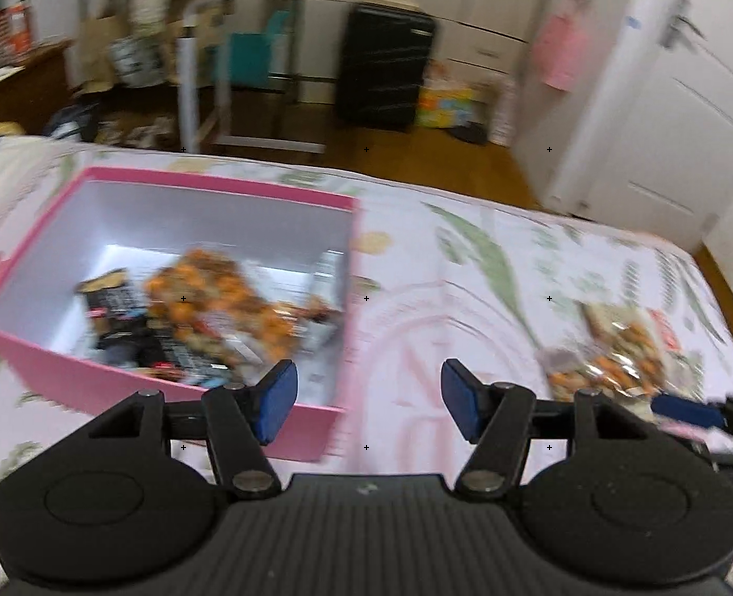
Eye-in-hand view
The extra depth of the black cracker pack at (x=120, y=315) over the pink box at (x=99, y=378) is 2.9 inches.
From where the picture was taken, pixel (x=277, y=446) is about 9.9 inches away.
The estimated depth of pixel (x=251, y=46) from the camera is 44.1 inches.
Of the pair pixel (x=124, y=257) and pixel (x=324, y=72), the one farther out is pixel (x=324, y=72).
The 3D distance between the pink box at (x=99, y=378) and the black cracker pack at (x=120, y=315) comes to 3.5 inches.
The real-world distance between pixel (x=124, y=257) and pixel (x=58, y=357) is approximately 8.4 inches.
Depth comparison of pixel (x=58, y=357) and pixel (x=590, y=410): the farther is pixel (x=58, y=357).
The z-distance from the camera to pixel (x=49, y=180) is 17.2 inches.
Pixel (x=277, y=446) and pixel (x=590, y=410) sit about 8.6 inches from each other.
